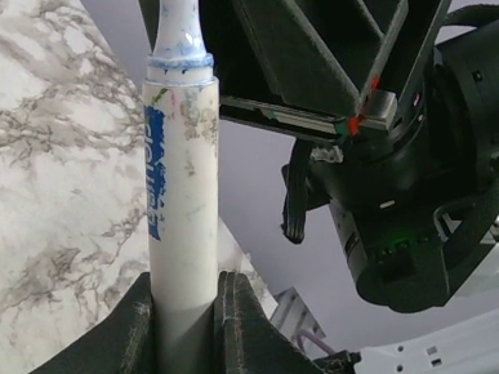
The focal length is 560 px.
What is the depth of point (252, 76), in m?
0.156
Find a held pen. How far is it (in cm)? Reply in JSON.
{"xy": [183, 195], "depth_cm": 11.3}
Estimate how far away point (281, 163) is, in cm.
77.3
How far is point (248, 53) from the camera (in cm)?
15.2
